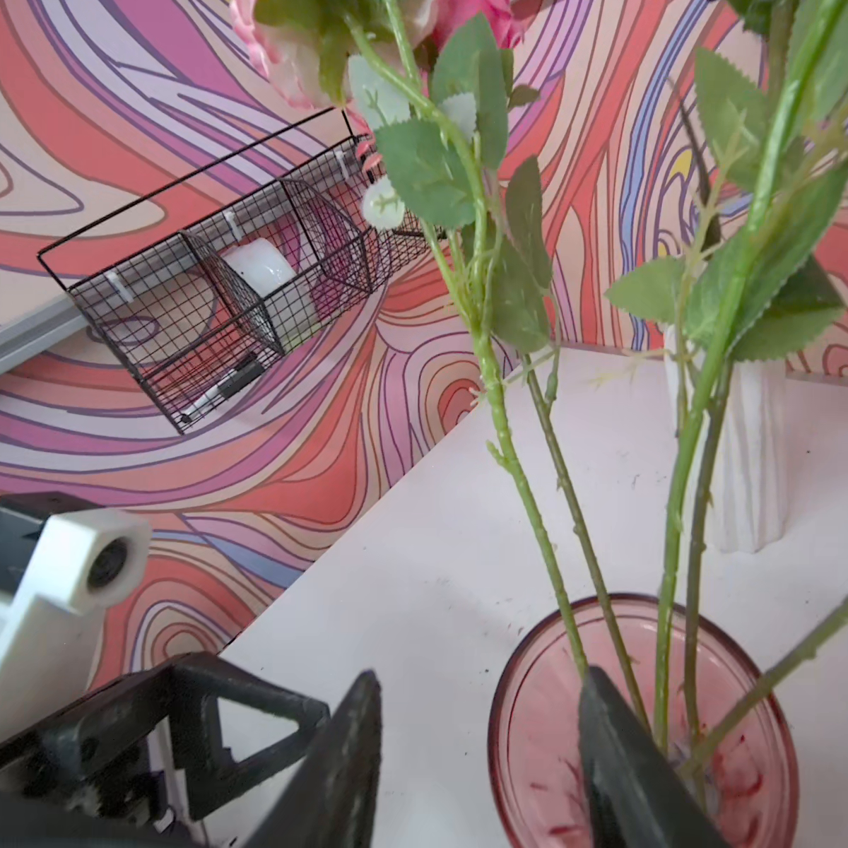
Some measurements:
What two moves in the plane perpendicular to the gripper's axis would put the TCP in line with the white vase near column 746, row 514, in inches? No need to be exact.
9 in right and 6 in down.
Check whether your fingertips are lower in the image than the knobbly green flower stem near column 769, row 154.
Yes.
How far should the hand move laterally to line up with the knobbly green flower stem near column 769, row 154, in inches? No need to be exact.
3 in right.
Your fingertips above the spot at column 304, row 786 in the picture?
Yes.
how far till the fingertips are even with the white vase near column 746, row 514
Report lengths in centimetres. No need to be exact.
25 cm.
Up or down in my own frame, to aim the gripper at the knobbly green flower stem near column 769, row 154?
Up.
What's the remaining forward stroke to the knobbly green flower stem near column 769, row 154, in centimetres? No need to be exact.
6 cm.
